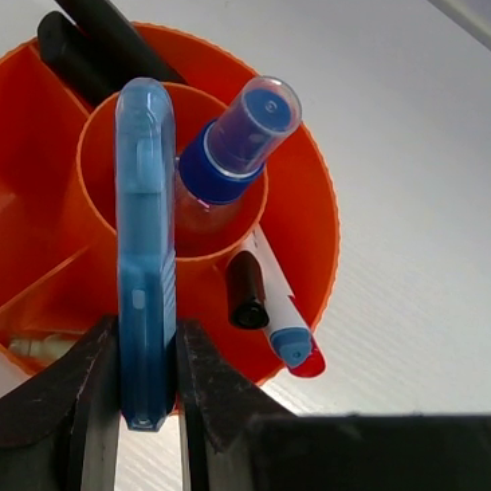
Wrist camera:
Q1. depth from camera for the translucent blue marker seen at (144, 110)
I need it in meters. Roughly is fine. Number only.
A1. 0.11

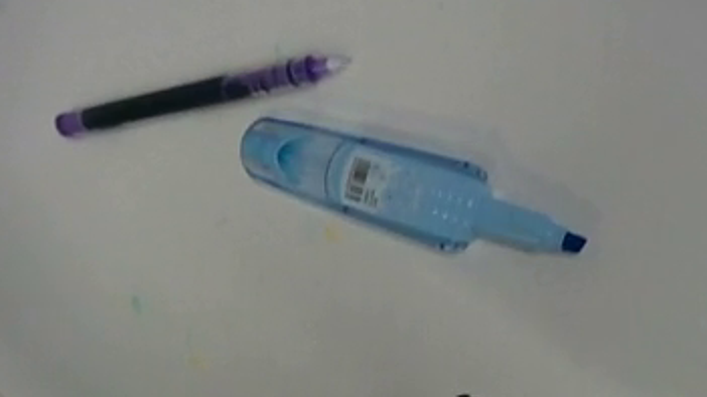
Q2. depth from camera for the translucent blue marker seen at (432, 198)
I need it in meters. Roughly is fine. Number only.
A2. 0.23

